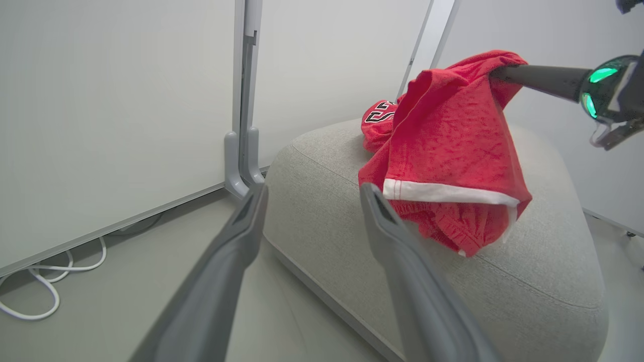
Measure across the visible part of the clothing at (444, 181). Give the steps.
True size ≈ 17.7 cm
Edge pixels: (440, 69), (447, 246)
Size in the image = √((447 − 440)² + (246 − 69)²) = 177 px
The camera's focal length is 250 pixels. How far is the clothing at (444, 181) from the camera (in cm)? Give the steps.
Depth = focal length × true size / size in the image = 250 × 17.7 / 177 = 25.0 cm
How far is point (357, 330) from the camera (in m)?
0.464
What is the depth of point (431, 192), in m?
0.229
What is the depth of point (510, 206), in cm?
22.1
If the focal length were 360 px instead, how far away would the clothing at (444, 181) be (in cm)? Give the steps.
Depth = focal length × true size / size in the image = 360 × 17.7 / 177 = 36.0 cm
